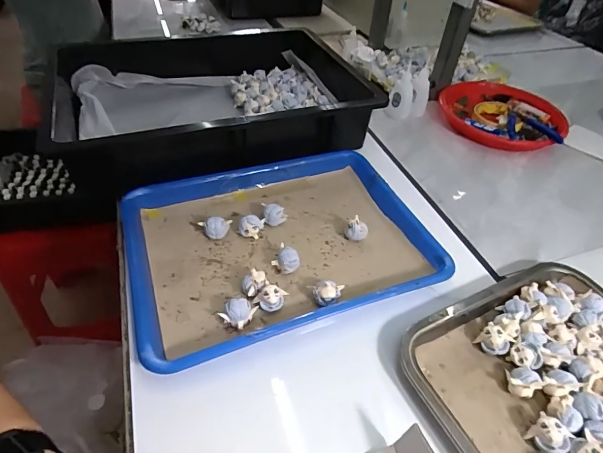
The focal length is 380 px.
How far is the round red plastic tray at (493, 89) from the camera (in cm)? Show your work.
Edge pixels: (437, 100), (567, 135)
True span ≈ 24.8 cm
Span in pixels = sqrt((567 - 437)^2 + (135 - 100)^2) = 135 px
Depth = focal length * true span / span in pixels = 380 * 24.8 / 135 = 69.8 cm
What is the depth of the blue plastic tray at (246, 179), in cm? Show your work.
Edge pixels: (136, 354), (445, 250)
True span ≈ 38.6 cm
Span in pixels = sqrt((445 - 136)^2 + (354 - 250)^2) = 326 px
Depth = focal length * true span / span in pixels = 380 * 38.6 / 326 = 45.0 cm
